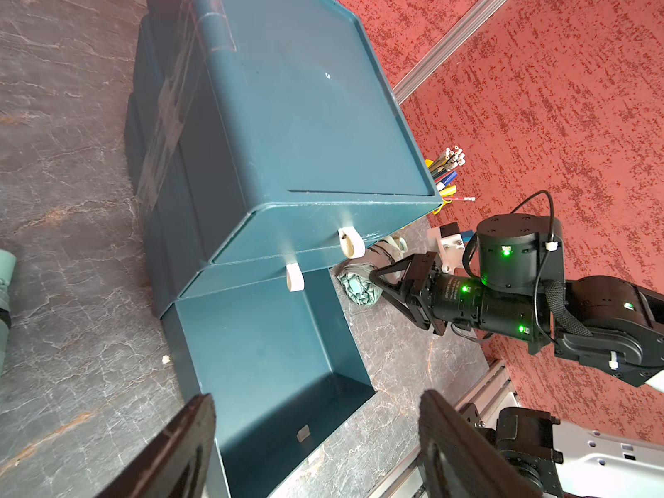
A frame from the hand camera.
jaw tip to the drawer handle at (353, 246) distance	121 mm
